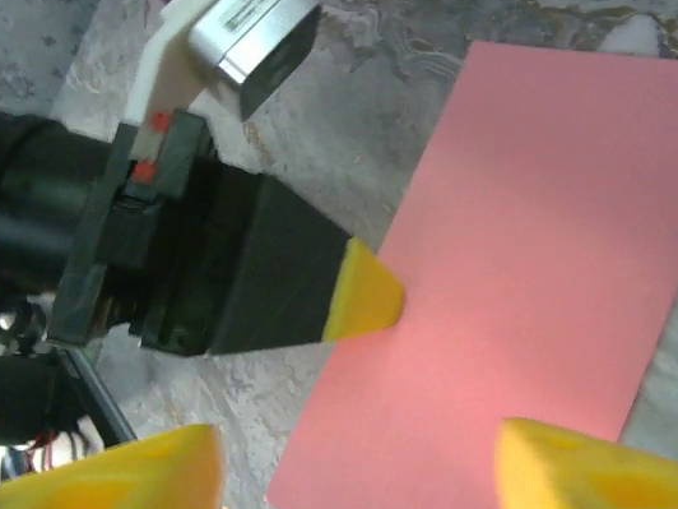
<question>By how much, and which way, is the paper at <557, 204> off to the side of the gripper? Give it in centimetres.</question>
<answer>8 to the right</answer>
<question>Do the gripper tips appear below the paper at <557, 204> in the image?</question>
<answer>yes</answer>
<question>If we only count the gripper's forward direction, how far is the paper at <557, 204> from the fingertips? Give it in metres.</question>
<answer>0.11</answer>
